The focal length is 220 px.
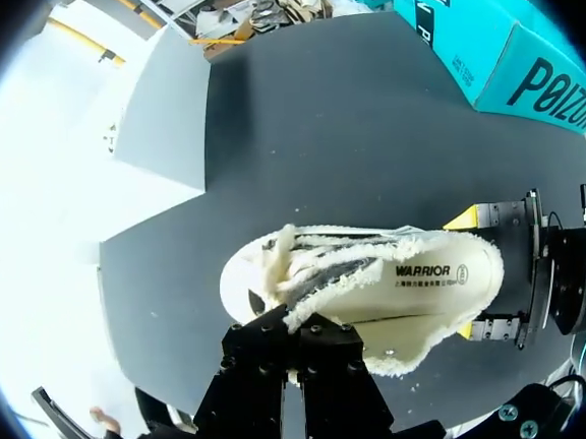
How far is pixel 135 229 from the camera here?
0.314m

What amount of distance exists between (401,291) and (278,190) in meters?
0.160

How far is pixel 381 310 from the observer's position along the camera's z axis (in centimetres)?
15.3

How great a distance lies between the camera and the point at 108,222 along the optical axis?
266mm

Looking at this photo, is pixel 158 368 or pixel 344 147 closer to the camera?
pixel 344 147

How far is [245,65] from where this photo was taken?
29.1cm

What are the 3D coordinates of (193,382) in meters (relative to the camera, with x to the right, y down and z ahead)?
(-0.155, 0.251, 0.235)

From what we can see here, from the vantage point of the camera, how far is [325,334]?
0.077 metres

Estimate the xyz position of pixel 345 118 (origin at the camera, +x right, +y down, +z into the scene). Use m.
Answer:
(0.060, -0.117, 0.223)

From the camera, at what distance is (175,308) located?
260 millimetres

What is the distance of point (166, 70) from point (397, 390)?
48.8 cm

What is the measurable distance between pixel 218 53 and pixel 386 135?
0.385 m

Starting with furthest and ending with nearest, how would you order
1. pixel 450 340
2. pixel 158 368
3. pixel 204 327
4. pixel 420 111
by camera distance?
pixel 158 368 > pixel 204 327 > pixel 420 111 > pixel 450 340

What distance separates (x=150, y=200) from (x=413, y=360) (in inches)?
12.58

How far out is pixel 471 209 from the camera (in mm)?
135

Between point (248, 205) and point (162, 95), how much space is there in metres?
0.186

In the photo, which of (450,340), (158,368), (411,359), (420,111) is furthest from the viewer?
(158,368)

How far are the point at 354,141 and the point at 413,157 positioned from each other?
0.066 m

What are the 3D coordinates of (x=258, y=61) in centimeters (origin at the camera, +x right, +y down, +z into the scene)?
(-5.5, -26.3, 28.3)

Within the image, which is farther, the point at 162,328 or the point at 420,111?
the point at 162,328

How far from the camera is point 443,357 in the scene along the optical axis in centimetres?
15.0

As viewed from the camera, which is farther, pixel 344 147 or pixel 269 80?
pixel 269 80

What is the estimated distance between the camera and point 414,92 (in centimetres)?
20.0
